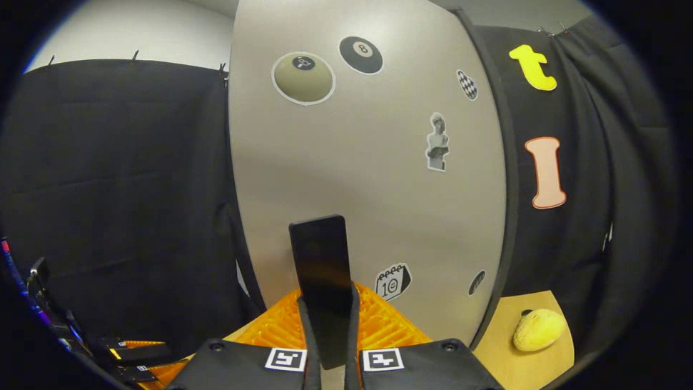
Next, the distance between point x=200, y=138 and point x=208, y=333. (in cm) About 112.9 cm.
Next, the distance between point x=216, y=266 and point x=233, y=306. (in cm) About 27.8 cm.
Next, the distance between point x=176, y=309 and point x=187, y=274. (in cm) About 21.6 cm.
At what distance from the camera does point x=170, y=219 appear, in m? About 0.753 m.
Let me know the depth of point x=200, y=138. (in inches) About 35.5 in.
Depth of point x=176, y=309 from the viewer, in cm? About 69.5 cm.
